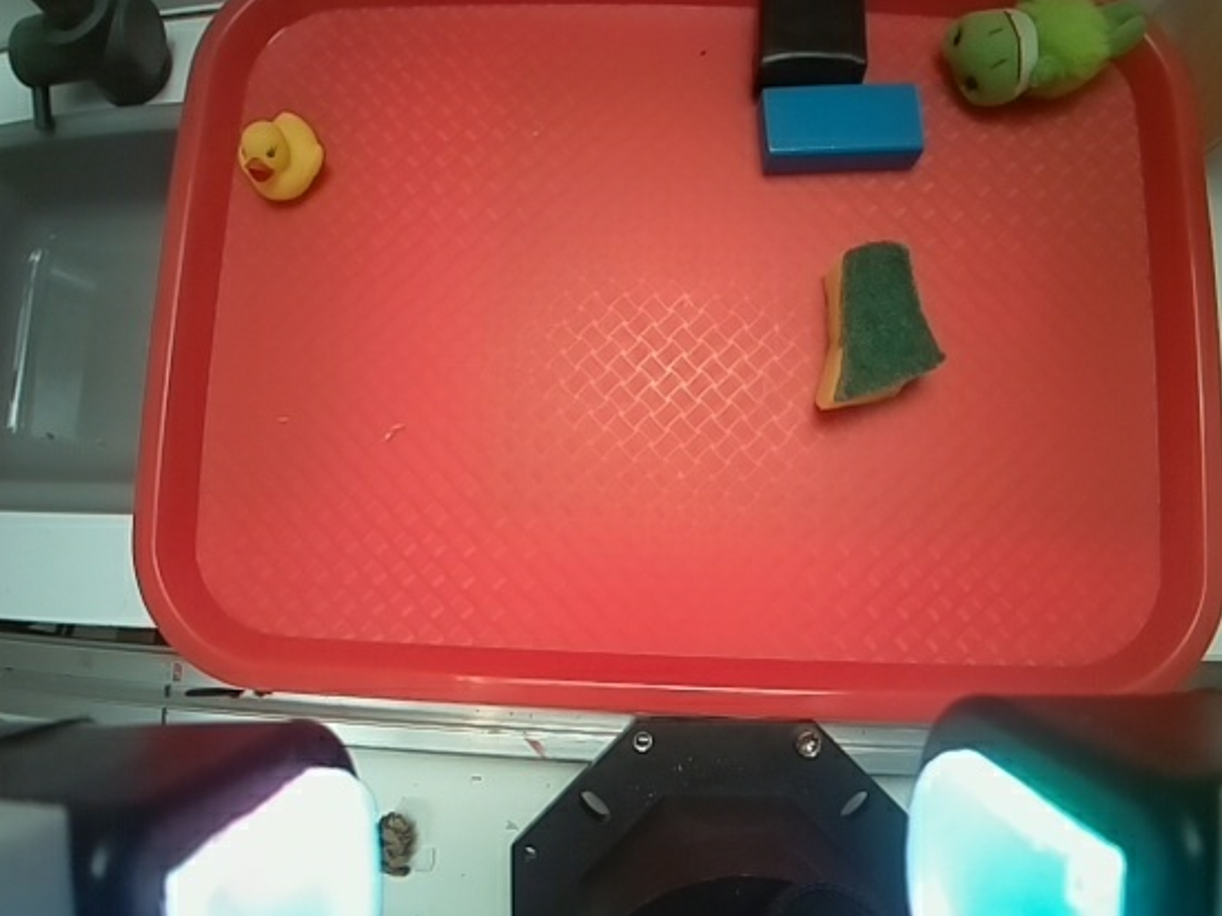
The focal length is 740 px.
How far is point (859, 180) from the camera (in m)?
0.288
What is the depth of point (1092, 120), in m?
0.285
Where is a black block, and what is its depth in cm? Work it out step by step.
Pixel: (812, 29)
Opposite edges: (759, 32), (866, 32)
Size in pixels = 866 − 759 = 107 px
Physical size ≈ 4.1 cm
Distance = focal length × physical size ÷ size in pixels = 740 × 4.1 ÷ 107 = 28.4 cm
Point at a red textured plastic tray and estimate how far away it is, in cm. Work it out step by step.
Pixel: (500, 469)
Opposite edges: (154, 341), (1216, 341)
Size in pixels = 1216 − 154 = 1062 px
Physical size ≈ 41.9 cm
Distance = focal length × physical size ÷ size in pixels = 740 × 41.9 ÷ 1062 = 29.2 cm
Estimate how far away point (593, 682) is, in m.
0.270
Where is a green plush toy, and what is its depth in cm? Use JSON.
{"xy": [1034, 47], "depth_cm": 25.6}
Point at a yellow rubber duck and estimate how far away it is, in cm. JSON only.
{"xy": [282, 158], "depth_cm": 28.5}
